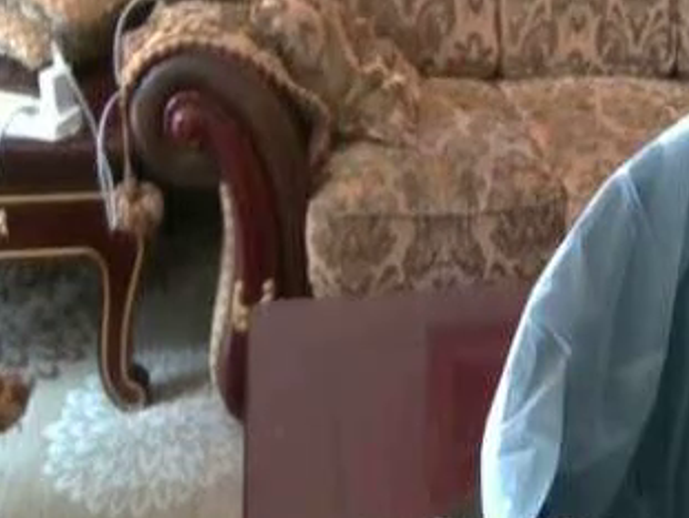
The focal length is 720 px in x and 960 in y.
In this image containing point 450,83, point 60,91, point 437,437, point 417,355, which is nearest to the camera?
point 437,437

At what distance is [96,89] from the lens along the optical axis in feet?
5.398

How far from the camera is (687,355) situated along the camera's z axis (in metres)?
0.228

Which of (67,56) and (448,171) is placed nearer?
(448,171)

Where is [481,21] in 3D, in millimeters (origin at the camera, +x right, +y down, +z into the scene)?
(393, -508, 2019)

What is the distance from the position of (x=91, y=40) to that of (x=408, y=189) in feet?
2.523

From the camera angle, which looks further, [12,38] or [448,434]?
[12,38]

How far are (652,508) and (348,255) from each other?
4.235ft

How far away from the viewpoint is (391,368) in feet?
3.241

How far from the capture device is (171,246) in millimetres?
1771

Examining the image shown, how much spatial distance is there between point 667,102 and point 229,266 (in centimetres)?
120.1

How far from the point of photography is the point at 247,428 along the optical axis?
36.04 inches

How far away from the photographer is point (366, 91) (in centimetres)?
165.1

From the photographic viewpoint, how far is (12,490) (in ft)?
5.294

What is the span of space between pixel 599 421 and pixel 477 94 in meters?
1.777

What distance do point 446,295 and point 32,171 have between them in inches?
35.70

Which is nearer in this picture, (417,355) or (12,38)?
(417,355)

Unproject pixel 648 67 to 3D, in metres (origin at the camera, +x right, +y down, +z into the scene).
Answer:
(0.915, -0.436, 2.069)

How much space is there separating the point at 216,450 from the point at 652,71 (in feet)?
4.856

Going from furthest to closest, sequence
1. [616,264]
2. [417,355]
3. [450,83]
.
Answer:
[450,83] → [417,355] → [616,264]

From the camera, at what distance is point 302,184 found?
60.77 inches

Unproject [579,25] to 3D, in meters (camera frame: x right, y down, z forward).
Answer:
(0.684, -0.513, 2.029)

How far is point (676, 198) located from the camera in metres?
0.219
